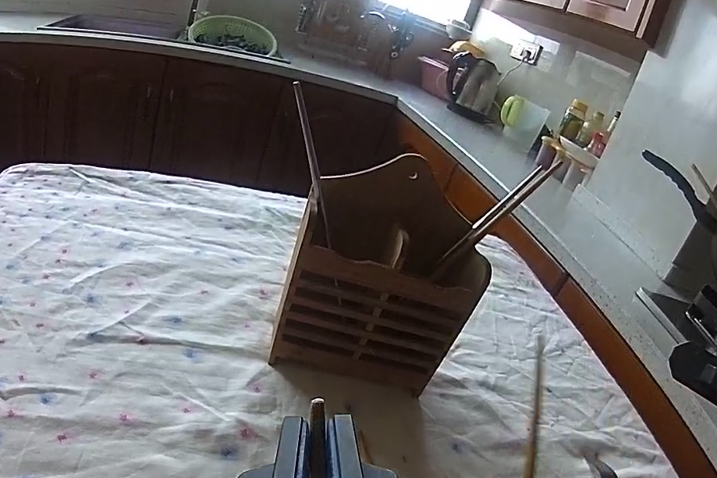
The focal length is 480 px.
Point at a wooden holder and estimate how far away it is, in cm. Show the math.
Position in the image: (358, 317)
Edge pixels: (362, 378), (419, 156)
Size in pixels = √((419 - 362)² + (378 - 156)²) = 229 px
True size ≈ 19.0 cm
Depth = focal length × true size / size in pixels = 480 × 19.0 / 229 = 39.8 cm
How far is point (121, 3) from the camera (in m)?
1.474
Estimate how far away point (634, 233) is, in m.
0.899
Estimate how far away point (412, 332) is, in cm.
38.0
